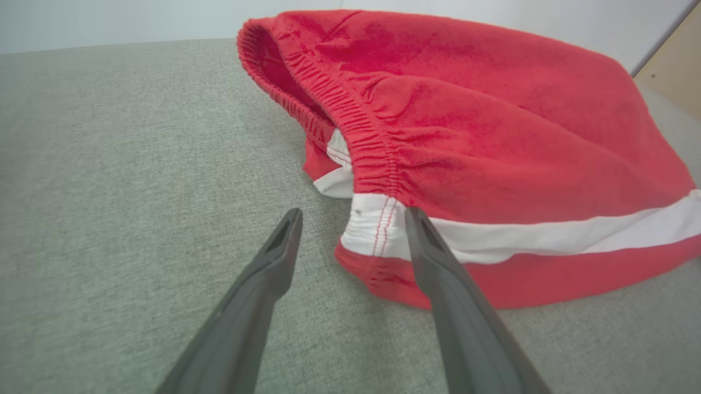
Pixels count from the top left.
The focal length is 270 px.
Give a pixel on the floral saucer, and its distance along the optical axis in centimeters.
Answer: Not in view
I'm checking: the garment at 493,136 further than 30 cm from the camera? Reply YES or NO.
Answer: NO
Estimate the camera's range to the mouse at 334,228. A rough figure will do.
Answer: Mouse not visible
